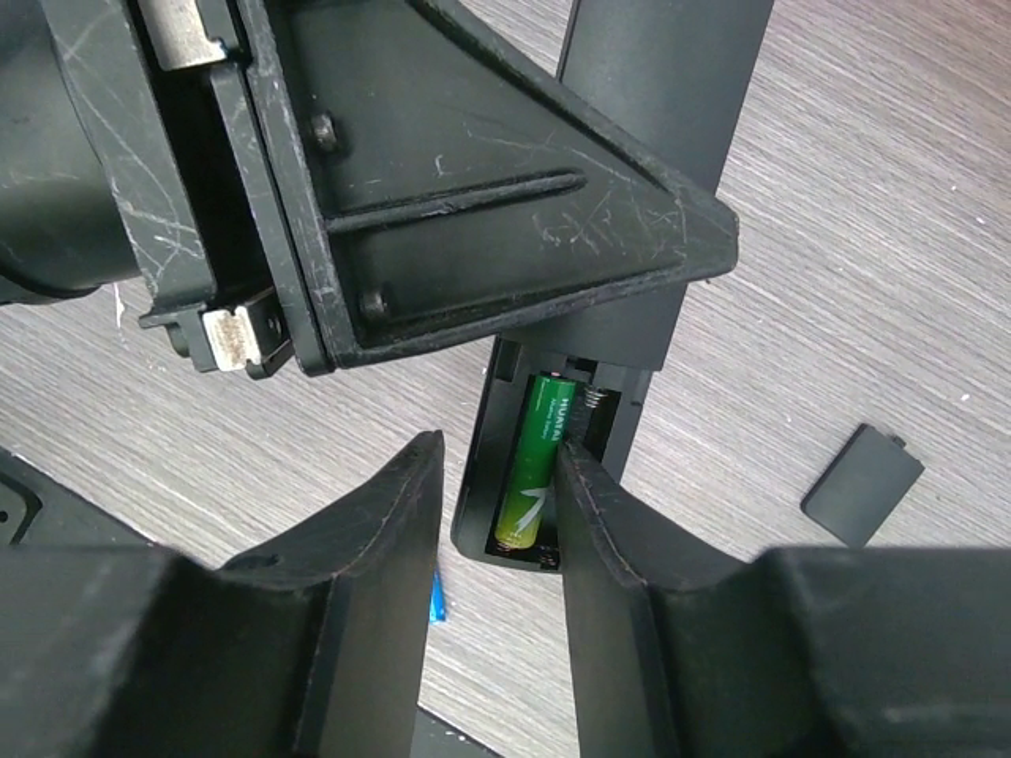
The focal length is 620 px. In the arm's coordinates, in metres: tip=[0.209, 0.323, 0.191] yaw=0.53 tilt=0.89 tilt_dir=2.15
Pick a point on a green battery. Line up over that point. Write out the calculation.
Green battery: at (537, 458)
Going straight down, the gripper lands at: (496, 453)
Gap right in the picture ≈ 0.010 m
Gap up in the picture ≈ -0.001 m
Picture right, in the arm's axes = (cos(yaw), sin(yaw)) = (cos(0.53), sin(0.53)) = (0.863, 0.506)
Picture up, in the arm's axes = (-sin(yaw), cos(yaw)) = (-0.506, 0.863)
Move = gap right × picture right + gap up × picture up = 0.010 × (0.863, 0.506) + (-0.001) × (-0.506, 0.863) = (0.009, 0.004) m
Target = tip + move = (0.209, 0.323) + (0.009, 0.004) = (0.218, 0.327) m
Distance to move = √(0.009² + 0.004²) = 0.010 m
Already lined up (within 0.02 m)? 0.010 < 0.02, so yes
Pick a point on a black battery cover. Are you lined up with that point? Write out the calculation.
Black battery cover: at (861, 485)
Going straight down, the gripper lands at: (496, 453)
Gap right in the picture ≈ 0.175 m
Gap up in the picture ≈ -0.034 m
Picture right, in the arm's axes = (cos(yaw), sin(yaw)) = (cos(0.53), sin(0.53)) = (0.863, 0.506)
Picture up, in the arm's axes = (-sin(yaw), cos(yaw)) = (-0.506, 0.863)
Move = gap right × picture right + gap up × picture up = 0.175 × (0.863, 0.506) + (-0.034) × (-0.506, 0.863) = (0.168, 0.059) m
Target = tip + move = (0.209, 0.323) + (0.168, 0.059) = (0.377, 0.382) m
Distance to move = √(0.168² + 0.059²) = 0.178 m
Lined up (within 0.02 m)? 0.178 ≥ 0.02, so no
